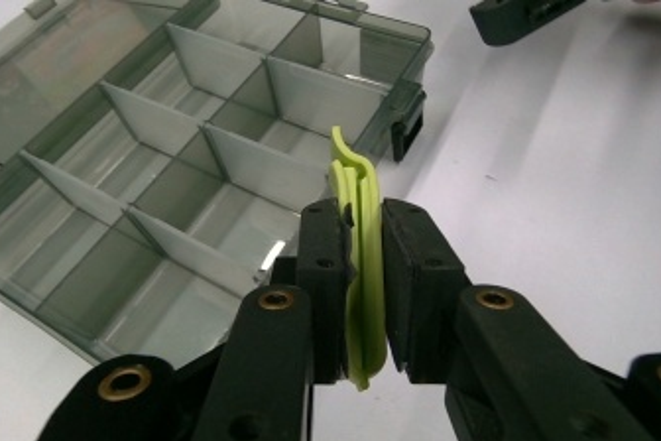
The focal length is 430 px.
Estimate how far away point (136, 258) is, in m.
0.178
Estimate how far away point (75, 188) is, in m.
0.181
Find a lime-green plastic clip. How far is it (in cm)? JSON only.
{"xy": [355, 182], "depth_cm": 10.4}
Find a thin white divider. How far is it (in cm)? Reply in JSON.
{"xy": [162, 128], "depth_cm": 20.6}
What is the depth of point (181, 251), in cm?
17.1
